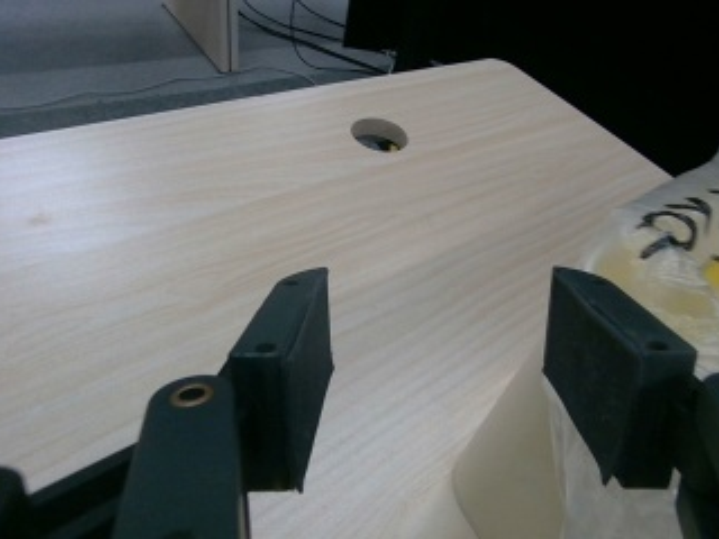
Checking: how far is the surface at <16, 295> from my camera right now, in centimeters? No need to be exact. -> 26 centimeters
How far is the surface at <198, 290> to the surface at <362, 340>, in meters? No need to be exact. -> 0.10 meters
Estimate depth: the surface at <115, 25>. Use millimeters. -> 1720 millimeters
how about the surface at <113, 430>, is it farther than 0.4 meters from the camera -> no
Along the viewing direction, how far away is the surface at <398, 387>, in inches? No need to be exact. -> 10 inches
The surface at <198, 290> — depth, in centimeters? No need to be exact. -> 28 centimeters
